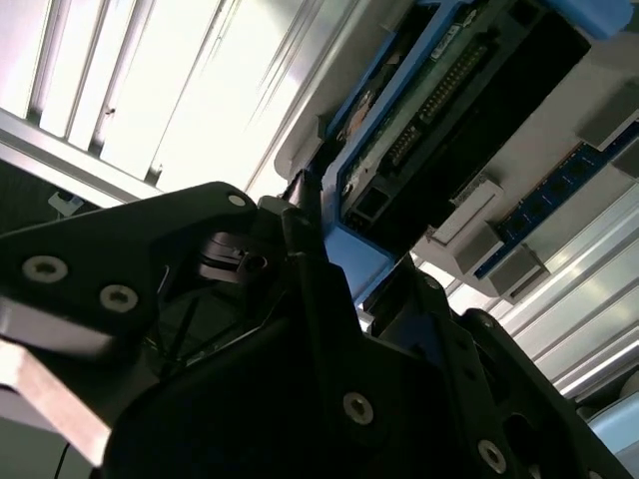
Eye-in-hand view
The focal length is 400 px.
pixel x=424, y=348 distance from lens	9.4 centimetres
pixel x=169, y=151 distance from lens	26.5 centimetres
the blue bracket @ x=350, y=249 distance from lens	11.8 centimetres
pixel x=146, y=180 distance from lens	27.8 centimetres
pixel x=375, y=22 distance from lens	21.9 centimetres
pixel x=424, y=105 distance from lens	10.3 centimetres
